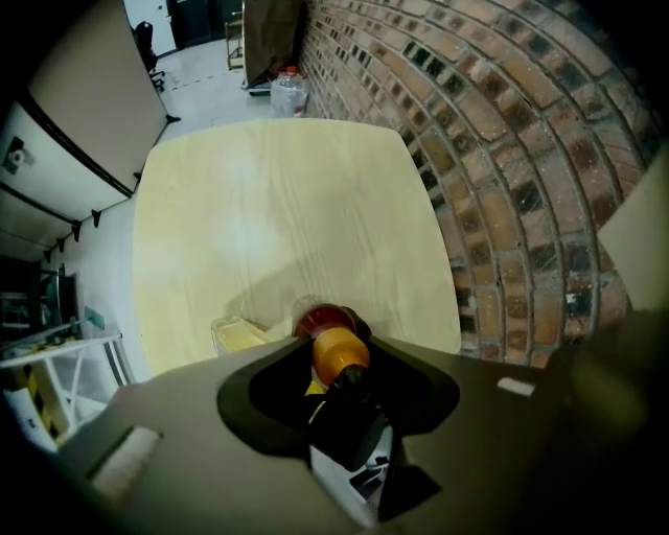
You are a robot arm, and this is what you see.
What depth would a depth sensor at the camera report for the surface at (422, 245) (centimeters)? 30.6
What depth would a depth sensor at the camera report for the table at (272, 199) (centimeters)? 23.0
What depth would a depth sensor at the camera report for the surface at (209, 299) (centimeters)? 18.3
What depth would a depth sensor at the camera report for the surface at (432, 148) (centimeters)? 28.4
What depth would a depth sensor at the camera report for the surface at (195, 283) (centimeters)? 18.0
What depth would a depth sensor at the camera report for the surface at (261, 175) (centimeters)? 23.0
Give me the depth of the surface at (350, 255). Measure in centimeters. 25.5
